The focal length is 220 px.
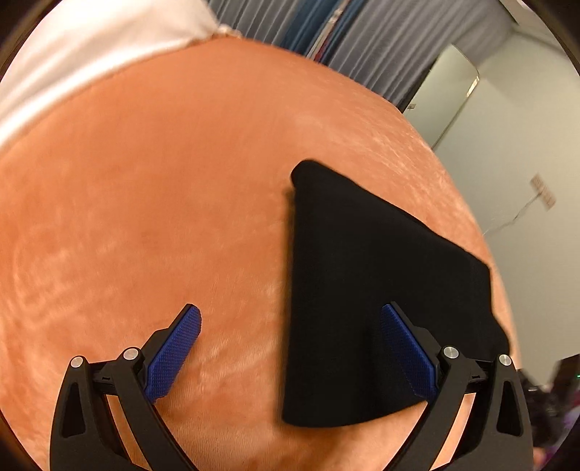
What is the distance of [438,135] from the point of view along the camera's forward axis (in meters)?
1.831

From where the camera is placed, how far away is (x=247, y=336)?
14.3 centimetres

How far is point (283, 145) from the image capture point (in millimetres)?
297

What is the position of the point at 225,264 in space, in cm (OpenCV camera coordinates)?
(-5.0, 1.6, 16.7)

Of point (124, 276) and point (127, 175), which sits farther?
point (127, 175)

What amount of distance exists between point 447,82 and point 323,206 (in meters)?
3.031

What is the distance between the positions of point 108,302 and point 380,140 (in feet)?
2.039

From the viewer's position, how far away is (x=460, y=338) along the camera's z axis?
16.1 centimetres

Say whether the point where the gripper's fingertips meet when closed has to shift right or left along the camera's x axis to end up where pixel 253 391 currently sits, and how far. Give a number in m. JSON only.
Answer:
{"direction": "left", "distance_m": 0.024}

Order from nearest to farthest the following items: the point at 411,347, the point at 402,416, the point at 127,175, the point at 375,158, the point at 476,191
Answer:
1. the point at 411,347
2. the point at 402,416
3. the point at 127,175
4. the point at 375,158
5. the point at 476,191

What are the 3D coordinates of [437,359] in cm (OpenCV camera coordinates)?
(5.3, 4.2, 6.1)

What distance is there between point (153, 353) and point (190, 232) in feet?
0.382

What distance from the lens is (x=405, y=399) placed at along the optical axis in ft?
0.366

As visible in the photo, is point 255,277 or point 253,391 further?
point 255,277

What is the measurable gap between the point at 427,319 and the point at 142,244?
0.785 ft

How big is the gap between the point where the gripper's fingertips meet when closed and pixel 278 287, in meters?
0.046

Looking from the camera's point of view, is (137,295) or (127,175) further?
(127,175)

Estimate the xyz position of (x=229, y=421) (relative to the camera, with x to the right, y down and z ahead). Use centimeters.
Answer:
(-3.9, 11.3, 10.6)

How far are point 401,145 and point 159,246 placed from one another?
0.693 meters

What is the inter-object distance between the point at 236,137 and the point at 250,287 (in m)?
0.203

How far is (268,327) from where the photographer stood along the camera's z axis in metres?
0.154

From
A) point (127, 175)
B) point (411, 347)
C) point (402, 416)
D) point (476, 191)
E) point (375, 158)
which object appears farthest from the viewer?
point (476, 191)

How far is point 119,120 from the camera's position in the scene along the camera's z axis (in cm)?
20.5

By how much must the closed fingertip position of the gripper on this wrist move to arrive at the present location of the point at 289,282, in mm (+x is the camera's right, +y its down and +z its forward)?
(-1, -3, 51)

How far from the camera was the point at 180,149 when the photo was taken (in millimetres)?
216

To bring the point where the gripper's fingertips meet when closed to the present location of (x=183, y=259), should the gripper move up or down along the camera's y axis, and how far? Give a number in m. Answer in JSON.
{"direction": "up", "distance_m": 0.022}

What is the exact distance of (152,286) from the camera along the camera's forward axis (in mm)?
134
